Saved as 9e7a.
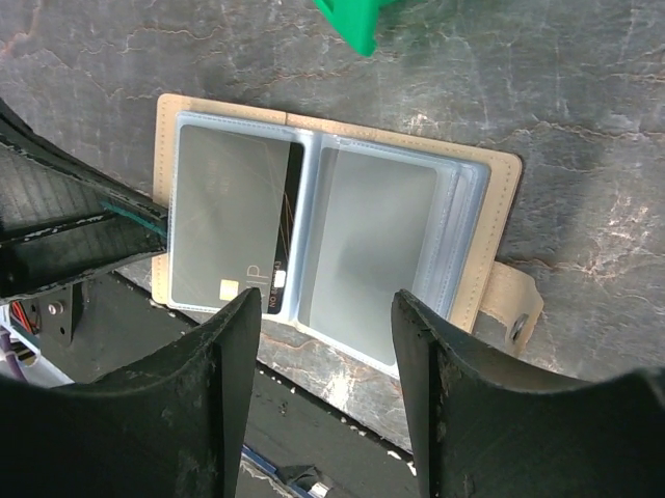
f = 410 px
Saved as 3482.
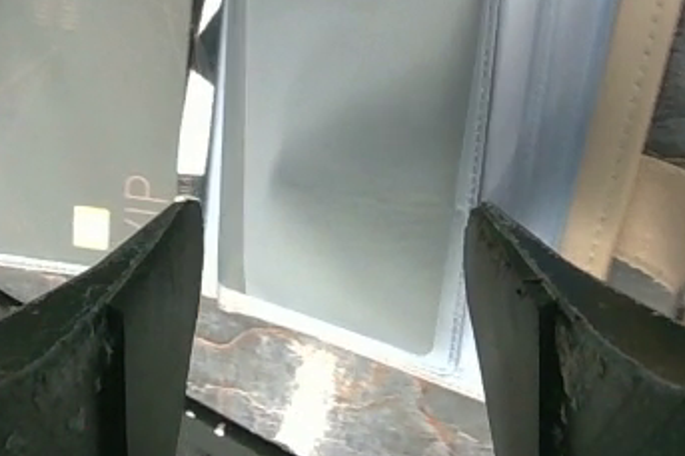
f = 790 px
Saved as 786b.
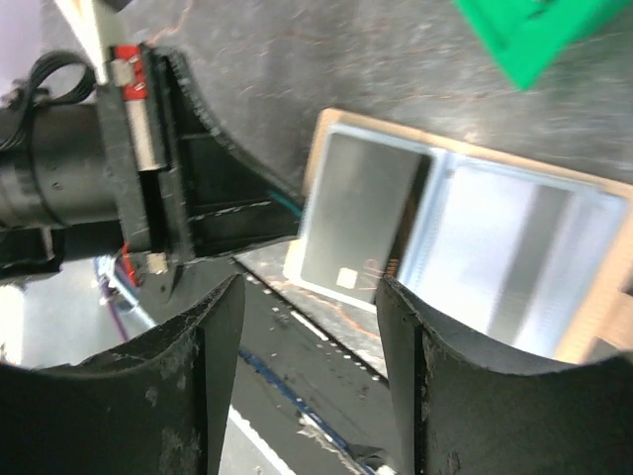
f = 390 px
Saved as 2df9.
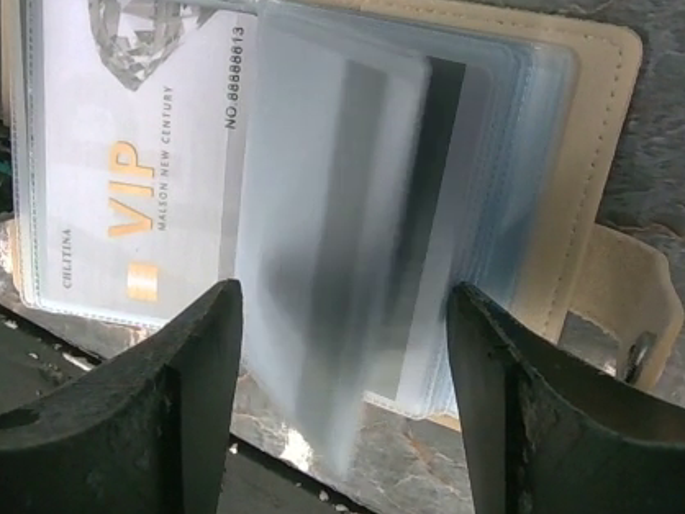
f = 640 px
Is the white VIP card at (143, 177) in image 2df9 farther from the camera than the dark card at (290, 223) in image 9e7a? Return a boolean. False
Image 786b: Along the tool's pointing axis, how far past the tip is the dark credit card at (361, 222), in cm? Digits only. 5.7
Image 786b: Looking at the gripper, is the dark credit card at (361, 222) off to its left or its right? right
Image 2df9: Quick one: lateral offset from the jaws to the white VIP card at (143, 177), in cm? left by 5.1
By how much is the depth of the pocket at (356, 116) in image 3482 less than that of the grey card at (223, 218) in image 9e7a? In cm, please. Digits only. 3.1
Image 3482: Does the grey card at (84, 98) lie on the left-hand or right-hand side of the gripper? left
